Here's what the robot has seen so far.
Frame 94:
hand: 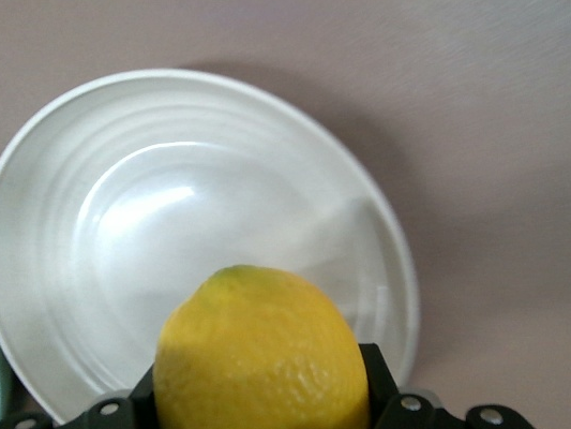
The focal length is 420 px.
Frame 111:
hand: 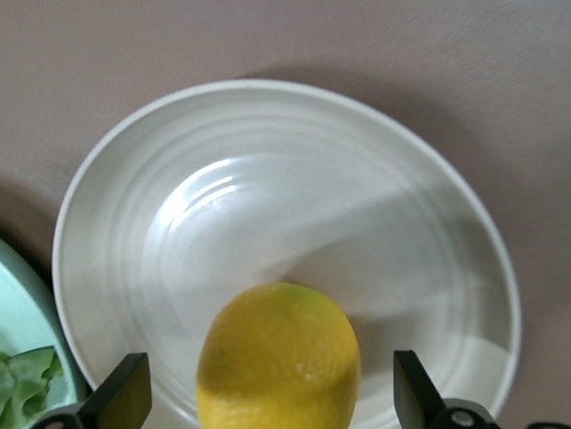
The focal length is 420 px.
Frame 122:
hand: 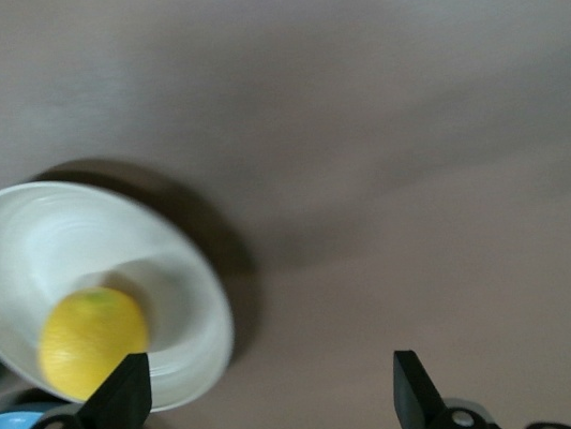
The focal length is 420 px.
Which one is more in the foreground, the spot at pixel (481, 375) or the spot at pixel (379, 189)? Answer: The spot at pixel (379, 189) is closer to the camera.
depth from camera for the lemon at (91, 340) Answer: 25 centimeters or so.
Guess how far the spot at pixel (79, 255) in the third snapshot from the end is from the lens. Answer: Its depth is about 22 centimeters.
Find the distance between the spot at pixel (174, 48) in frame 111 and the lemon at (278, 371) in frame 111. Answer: Approximately 13 centimeters.
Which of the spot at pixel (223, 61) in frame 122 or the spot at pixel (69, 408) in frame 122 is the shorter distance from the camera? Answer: The spot at pixel (223, 61) in frame 122 is closer.
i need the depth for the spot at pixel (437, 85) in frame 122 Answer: Close to 21 centimeters.
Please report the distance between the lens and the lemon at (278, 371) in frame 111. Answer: I'd estimate 14 centimeters.
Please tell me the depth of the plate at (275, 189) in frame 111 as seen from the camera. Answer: Somewhere near 16 centimeters.
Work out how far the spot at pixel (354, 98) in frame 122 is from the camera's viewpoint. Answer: Roughly 22 centimeters.
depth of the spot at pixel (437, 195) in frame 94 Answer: Looks like 18 centimeters.
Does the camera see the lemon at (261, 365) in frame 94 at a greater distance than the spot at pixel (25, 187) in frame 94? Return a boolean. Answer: False
